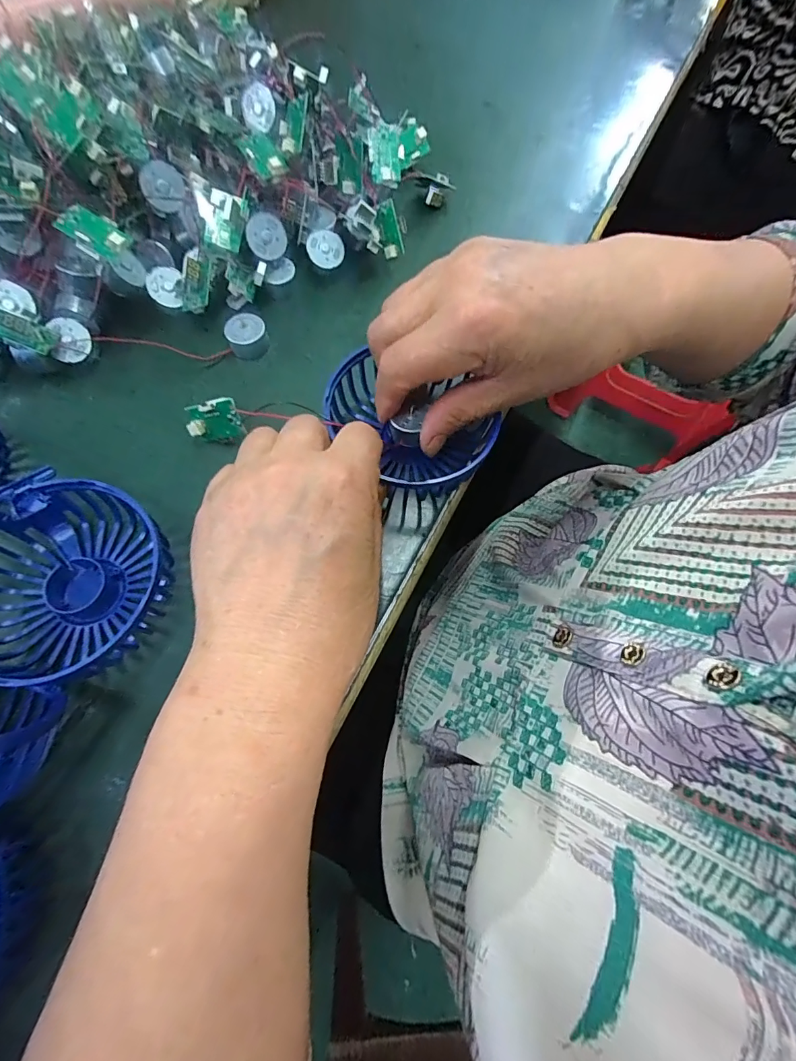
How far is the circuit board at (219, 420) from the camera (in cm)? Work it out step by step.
Edge pixels: (186, 428), (245, 428)
True span ≈ 3.2 cm
Span in pixels = 245 − 186 = 59 px
Focal length ≈ 440 px
Depth = focal length × true span ÷ span in pixels = 440 × 3.2 ÷ 59 = 23.9 cm
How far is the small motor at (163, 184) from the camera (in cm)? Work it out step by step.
Edge pixels: (161, 160), (161, 215)
True span ≈ 3.2 cm
Span in pixels = 215 − 160 = 55 px
Depth = focal length × true span ÷ span in pixels = 440 × 3.2 ÷ 55 = 25.6 cm
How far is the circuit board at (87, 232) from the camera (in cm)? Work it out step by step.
Edge pixels: (64, 211), (125, 250)
True span ≈ 3.8 cm
Span in pixels = √((125 − 64)² + (250 − 211)²) = 72 px
Depth = focal length × true span ÷ span in pixels = 440 × 3.8 ÷ 72 = 23.2 cm
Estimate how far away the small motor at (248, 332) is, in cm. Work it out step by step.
Edge pixels: (246, 312), (246, 359)
True span ≈ 2.9 cm
Span in pixels = 359 − 312 = 47 px
Depth = focal length × true span ÷ span in pixels = 440 × 2.9 ÷ 47 = 27.1 cm
